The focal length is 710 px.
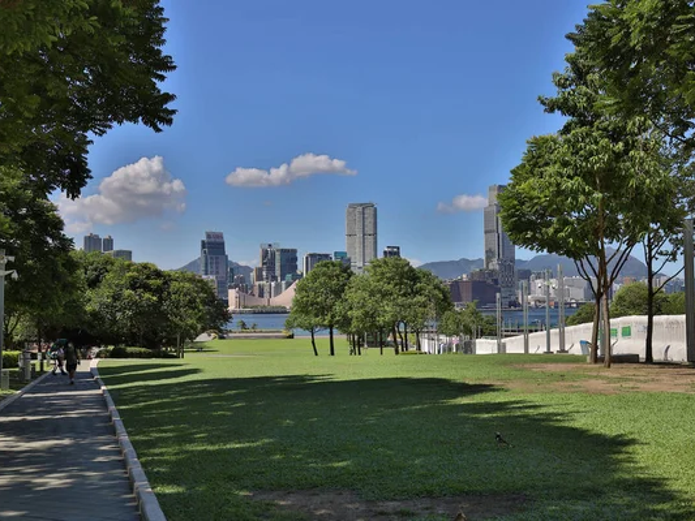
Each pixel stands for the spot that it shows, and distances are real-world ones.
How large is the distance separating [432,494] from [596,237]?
1961 centimetres

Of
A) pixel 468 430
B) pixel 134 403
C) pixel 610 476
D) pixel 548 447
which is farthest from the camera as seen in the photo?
pixel 134 403

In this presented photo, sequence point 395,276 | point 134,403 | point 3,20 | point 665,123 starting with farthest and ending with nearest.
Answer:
point 395,276 → point 134,403 → point 665,123 → point 3,20

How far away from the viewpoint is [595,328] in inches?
1076

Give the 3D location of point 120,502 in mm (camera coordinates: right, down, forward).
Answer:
(-2654, 2832, 8422)

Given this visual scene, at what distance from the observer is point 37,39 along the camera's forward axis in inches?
286

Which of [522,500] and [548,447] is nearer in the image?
[522,500]

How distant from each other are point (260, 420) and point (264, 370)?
58.1 feet

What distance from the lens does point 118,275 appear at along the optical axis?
6896cm

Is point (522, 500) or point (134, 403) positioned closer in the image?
point (522, 500)

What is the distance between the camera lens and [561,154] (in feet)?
76.7

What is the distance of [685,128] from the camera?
44.9ft

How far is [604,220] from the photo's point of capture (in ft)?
81.0

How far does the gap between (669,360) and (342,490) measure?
92.3ft

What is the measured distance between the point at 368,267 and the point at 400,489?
66.0m

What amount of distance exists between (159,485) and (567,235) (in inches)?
751

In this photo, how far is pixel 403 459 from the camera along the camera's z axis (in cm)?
966

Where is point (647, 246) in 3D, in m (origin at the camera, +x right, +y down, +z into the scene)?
(12.65, -0.58, 29.84)

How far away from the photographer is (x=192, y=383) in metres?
25.7

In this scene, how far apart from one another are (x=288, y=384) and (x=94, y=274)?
55.5 m

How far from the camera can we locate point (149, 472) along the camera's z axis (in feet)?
31.2

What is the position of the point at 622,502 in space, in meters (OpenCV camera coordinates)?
(2.72, 2.40, 7.01)
